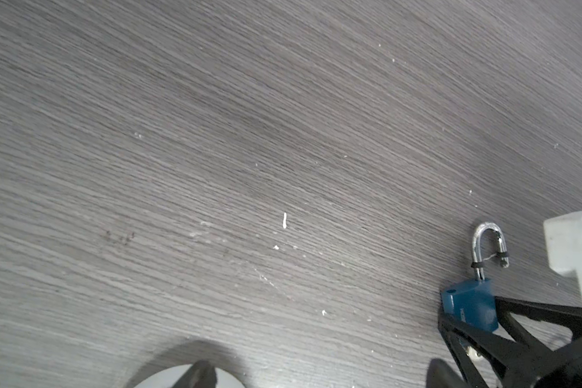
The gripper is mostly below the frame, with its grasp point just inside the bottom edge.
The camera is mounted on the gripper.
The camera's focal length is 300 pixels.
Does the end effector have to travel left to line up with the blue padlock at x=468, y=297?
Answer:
No.
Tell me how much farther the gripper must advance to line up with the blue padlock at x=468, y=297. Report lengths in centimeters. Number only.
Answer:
11.6
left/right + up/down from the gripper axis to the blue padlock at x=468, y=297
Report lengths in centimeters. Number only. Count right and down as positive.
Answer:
(12.2, 7.4)
